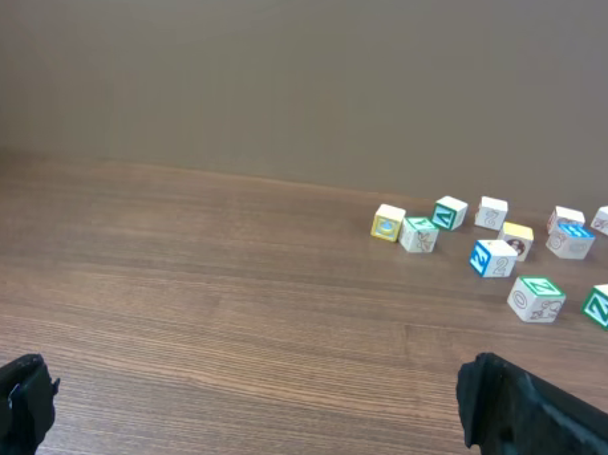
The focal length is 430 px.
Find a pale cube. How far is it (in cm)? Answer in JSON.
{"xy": [536, 297], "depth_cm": 38.3}
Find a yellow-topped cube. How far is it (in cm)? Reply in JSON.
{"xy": [517, 232], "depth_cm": 48.6}
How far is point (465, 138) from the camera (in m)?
0.58
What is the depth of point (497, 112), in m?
0.56
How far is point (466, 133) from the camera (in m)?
0.57
